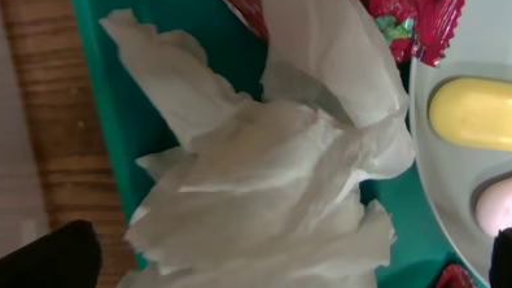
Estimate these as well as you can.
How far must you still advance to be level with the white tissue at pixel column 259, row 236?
1.0 centimeters.

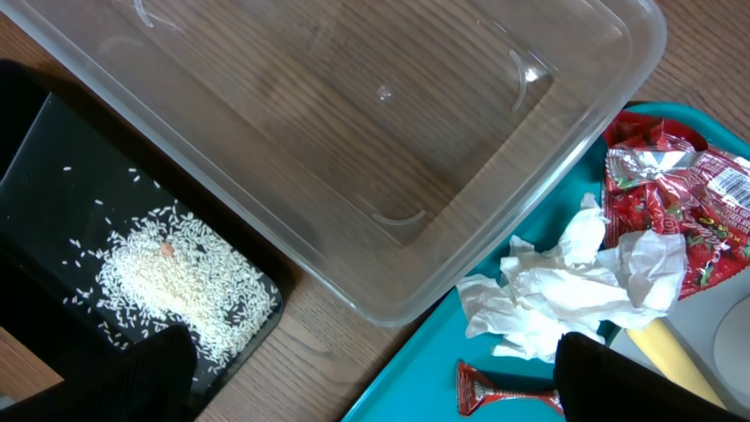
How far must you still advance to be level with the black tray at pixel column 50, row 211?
21.4 centimeters.

